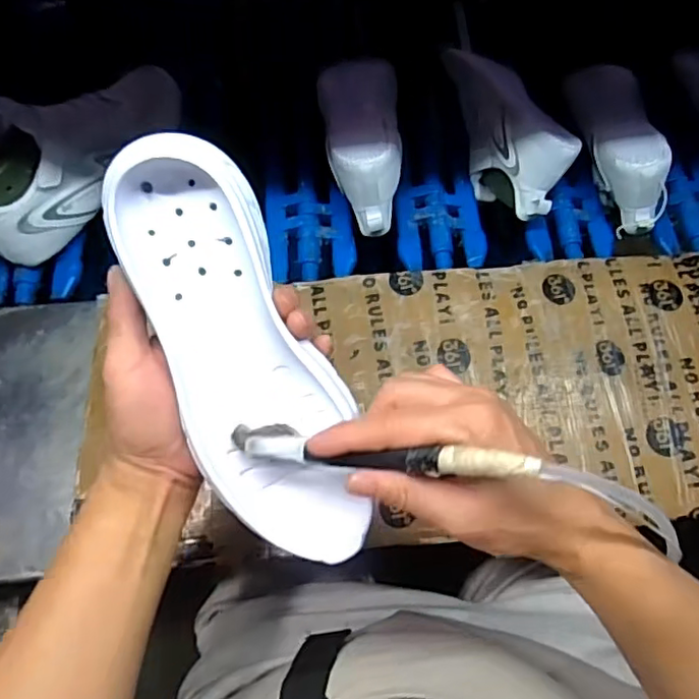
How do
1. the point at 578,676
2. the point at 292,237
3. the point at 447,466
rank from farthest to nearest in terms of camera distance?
the point at 292,237 > the point at 578,676 > the point at 447,466

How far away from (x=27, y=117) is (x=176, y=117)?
15.5 centimetres

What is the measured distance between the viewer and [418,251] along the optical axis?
649 mm

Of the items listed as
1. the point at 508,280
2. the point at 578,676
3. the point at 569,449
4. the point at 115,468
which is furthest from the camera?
the point at 508,280

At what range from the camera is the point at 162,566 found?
1.274 feet

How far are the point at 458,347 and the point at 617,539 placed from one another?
266 millimetres

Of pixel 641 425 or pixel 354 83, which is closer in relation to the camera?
pixel 641 425

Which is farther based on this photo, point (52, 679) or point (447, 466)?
point (52, 679)

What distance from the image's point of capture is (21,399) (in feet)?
1.881

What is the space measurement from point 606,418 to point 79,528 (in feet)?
1.356

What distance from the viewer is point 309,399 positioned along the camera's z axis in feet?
1.289

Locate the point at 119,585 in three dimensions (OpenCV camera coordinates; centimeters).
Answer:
(-12.6, 13.0, 36.8)

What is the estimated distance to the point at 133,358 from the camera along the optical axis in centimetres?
37.4

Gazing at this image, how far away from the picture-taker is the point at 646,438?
0.529 meters

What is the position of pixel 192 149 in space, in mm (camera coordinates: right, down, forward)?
(-88, -114, 350)

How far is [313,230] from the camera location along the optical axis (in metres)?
0.658

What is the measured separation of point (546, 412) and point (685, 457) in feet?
0.406

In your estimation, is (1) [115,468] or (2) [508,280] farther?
(2) [508,280]

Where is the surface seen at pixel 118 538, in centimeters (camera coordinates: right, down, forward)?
(-13.0, 10.6, 37.4)

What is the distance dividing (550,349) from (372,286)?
178 millimetres

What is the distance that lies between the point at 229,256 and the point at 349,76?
1.307 ft

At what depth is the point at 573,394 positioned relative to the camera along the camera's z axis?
0.545 meters

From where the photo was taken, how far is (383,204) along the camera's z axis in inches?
23.53
